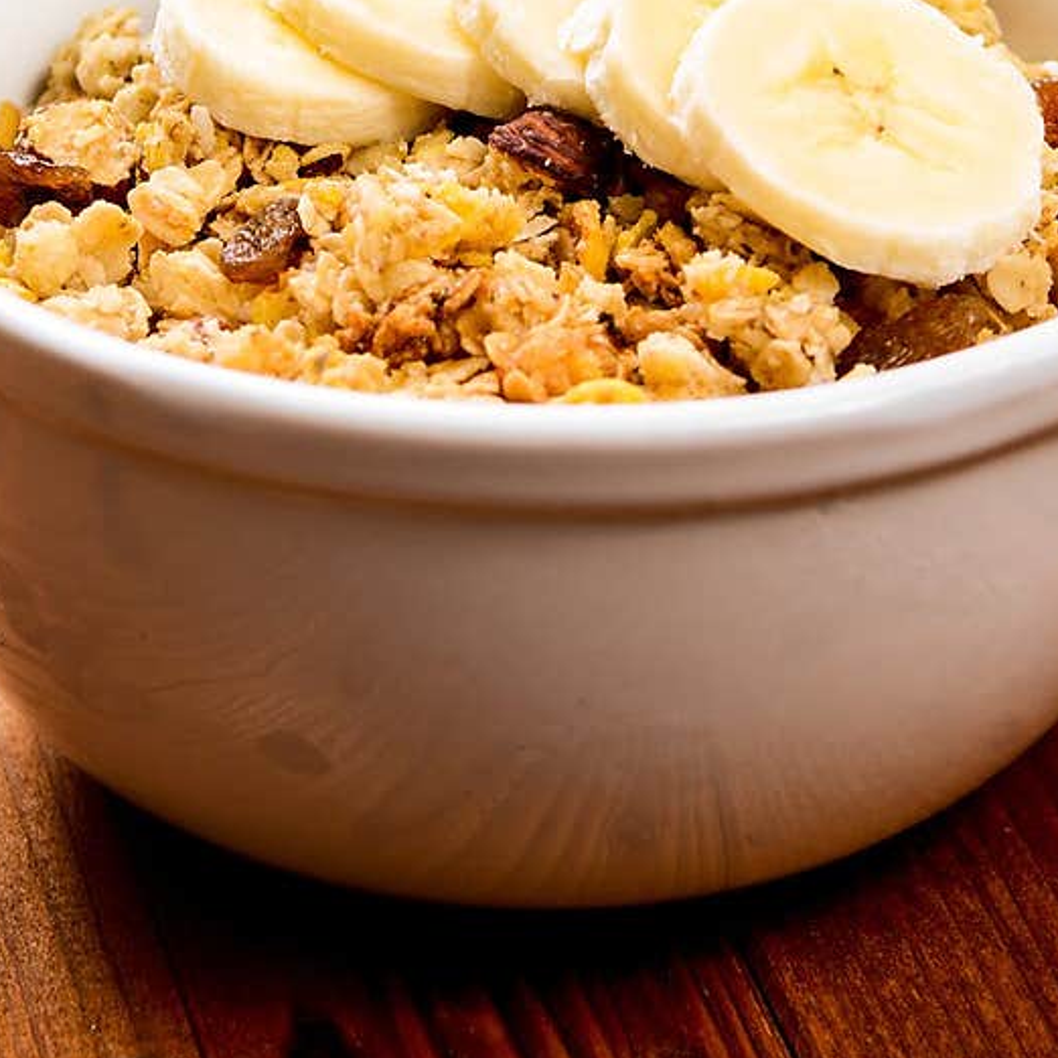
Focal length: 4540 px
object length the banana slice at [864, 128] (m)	0.03
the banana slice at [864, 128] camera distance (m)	0.38
